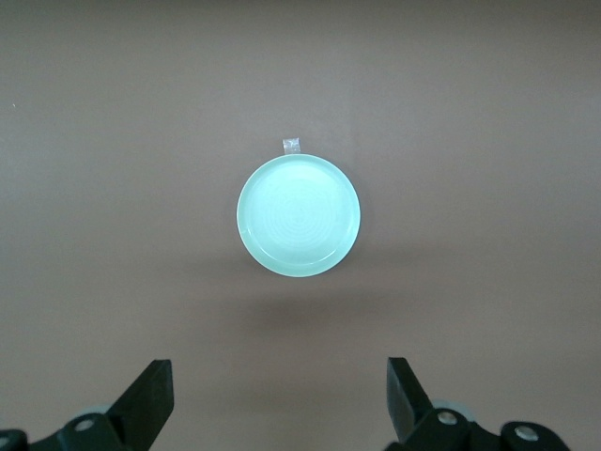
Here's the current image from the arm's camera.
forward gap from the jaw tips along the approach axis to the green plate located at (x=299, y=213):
40 centimeters.
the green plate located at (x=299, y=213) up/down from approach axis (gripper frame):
Up 5 centimeters.
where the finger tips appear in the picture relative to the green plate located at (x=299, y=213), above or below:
Below.
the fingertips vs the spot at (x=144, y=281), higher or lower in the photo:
Lower.
